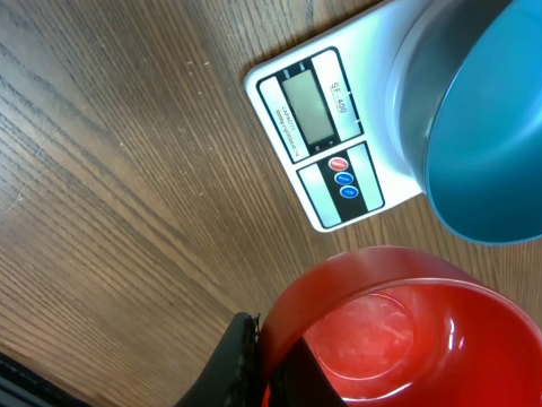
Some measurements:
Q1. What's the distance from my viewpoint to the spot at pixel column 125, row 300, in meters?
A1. The spot at pixel column 125, row 300 sits about 0.328 m away.

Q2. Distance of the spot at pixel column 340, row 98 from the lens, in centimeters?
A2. 24.5 cm or so.

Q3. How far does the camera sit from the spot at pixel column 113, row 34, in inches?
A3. About 8.5 in from the camera.

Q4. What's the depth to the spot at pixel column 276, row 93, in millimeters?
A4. Maybe 239 mm.

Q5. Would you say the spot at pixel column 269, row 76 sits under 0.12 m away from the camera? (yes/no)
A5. No

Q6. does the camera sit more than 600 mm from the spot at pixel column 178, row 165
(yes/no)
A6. No

